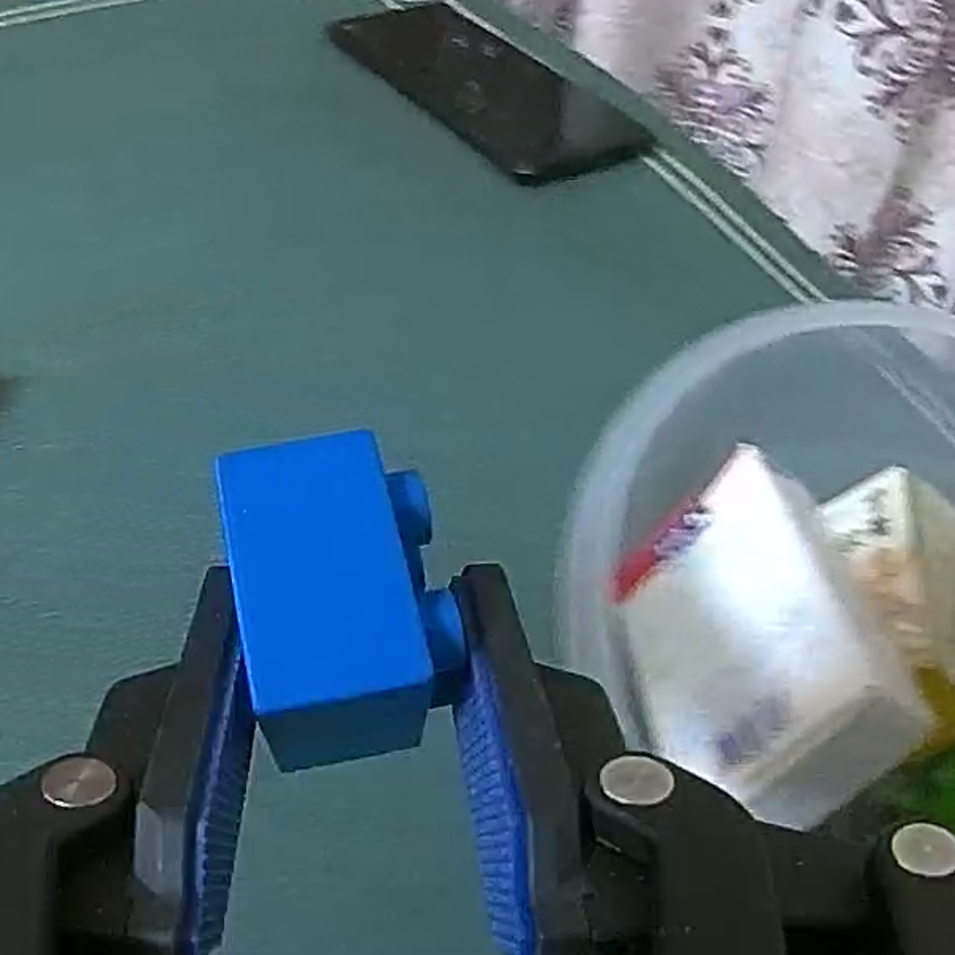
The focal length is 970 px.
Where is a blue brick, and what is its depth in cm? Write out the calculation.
Location: (321, 537)
Edges: (310, 439), (365, 755)
Size in pixels = √((365 - 310)² + (755 - 439)²) = 321 px
Actual size ≈ 3.6 cm
Depth = focal length · actual size / size in pixels = 970 · 3.6 / 321 = 10.9 cm
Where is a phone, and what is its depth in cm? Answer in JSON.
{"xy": [531, 123], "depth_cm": 40.4}
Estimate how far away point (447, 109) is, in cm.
41.2
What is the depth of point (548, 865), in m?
0.068
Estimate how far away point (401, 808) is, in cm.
19.1
